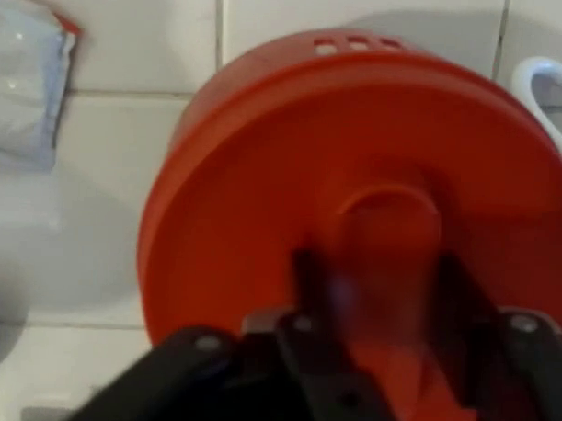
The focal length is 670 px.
Going straight from point x=384, y=310 to the lid located at x=236, y=210 covers 4.2 centimeters.
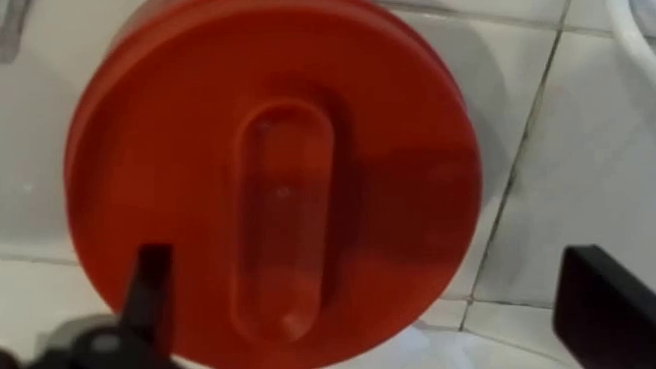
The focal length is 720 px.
Going straight from point x=266, y=275 to point x=261, y=37 covers 6.4 centimeters.
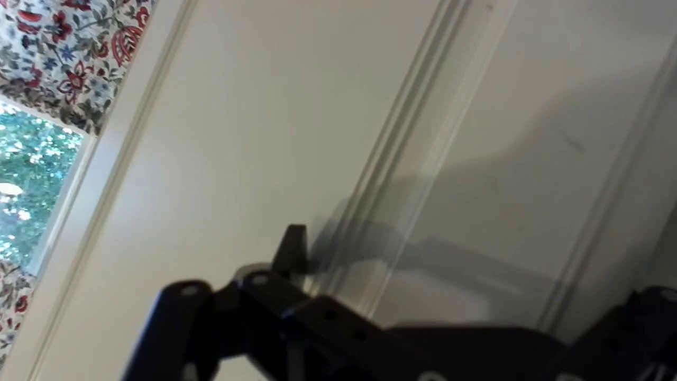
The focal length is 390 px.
Going straight from point x=6, y=290 to point x=19, y=33 covers 38.5 centimeters.
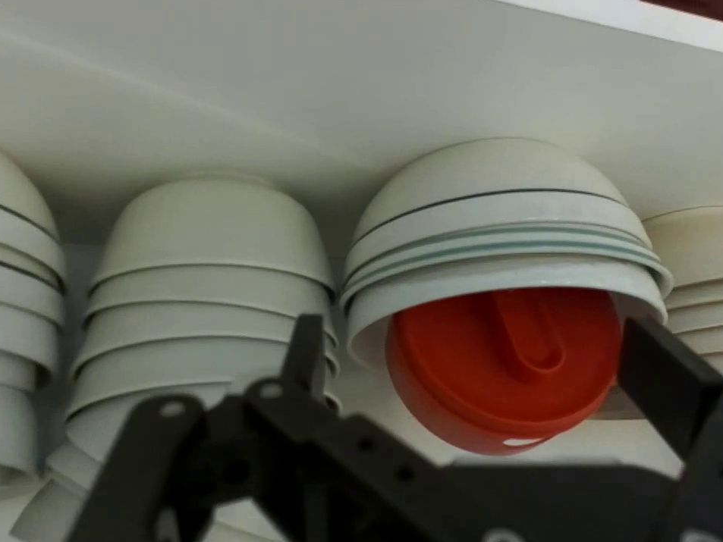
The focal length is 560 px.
Going straight from point x=258, y=408 to the red container located at x=498, y=376 covers 18.5 centimeters.
